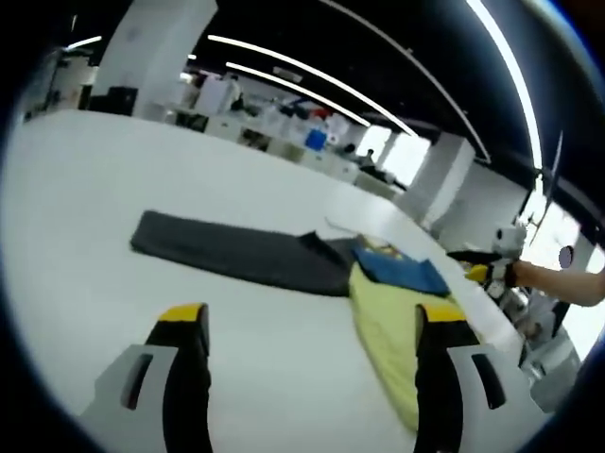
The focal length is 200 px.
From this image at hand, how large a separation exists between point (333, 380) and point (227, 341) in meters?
0.107

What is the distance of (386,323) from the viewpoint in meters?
0.245

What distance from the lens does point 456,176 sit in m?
3.549

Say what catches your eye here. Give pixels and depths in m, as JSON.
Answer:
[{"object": "grey template", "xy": [236, 255], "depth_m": 0.249}, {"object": "garment", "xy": [388, 321], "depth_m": 0.251}, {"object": "blue panel", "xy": [402, 272], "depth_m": 0.406}]

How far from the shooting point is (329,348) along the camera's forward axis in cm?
18.2

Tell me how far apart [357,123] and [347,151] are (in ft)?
8.903

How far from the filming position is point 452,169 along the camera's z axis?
3443mm

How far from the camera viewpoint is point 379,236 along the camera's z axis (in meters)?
0.568

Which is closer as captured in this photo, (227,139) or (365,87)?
(227,139)

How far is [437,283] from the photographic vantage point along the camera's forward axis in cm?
41.3

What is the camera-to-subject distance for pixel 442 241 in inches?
161.01

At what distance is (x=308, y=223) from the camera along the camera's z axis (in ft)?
1.442

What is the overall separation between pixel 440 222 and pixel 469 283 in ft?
14.232

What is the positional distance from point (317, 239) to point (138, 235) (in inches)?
11.30

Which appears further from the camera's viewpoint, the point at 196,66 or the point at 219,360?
the point at 196,66

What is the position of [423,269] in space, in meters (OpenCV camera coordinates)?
(0.308, 0.133, 0.476)

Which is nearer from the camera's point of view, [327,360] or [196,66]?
[327,360]

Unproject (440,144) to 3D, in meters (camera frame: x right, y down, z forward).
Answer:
(3.084, -1.796, 3.760)
